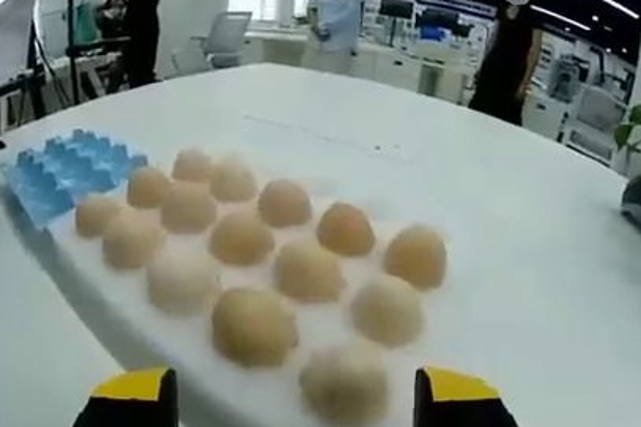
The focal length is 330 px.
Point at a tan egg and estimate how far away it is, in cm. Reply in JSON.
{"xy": [252, 323], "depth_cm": 14.8}
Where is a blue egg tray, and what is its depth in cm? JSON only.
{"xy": [54, 178], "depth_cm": 27.9}
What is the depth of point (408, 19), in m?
4.409
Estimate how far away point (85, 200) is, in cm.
22.5
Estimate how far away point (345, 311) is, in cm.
17.9
